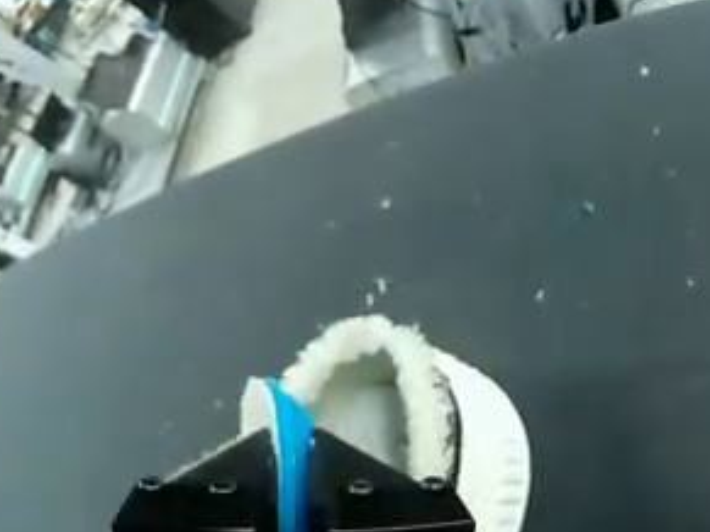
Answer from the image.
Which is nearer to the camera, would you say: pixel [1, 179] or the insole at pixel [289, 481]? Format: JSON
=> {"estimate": "insole at pixel [289, 481]"}
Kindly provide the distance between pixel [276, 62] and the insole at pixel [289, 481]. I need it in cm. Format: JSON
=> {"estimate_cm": 187.4}
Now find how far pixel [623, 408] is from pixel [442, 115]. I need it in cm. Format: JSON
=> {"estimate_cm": 14.8}
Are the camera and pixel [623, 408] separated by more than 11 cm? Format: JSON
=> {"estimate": true}
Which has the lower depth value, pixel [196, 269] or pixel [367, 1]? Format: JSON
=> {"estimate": "pixel [196, 269]"}
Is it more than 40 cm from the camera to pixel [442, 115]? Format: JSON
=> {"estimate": false}
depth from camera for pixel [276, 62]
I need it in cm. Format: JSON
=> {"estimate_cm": 177.5}
